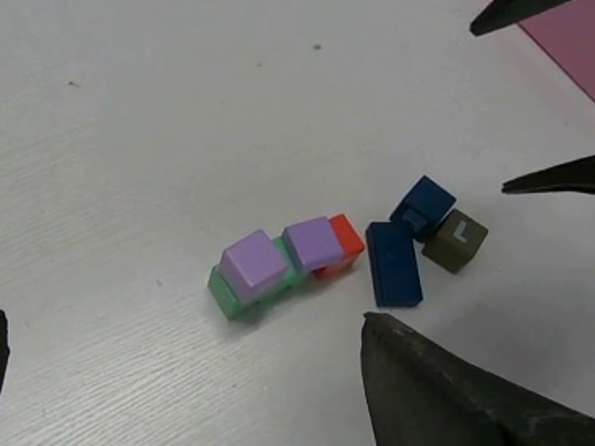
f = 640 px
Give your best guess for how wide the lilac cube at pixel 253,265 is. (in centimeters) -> about 3.5cm
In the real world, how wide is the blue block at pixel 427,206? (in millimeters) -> about 29mm
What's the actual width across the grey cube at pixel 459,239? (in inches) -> about 1.2in
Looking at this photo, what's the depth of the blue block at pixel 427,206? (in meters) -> about 0.446m
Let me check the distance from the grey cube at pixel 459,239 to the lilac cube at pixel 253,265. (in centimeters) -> about 15.8cm
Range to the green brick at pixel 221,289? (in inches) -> about 16.2in
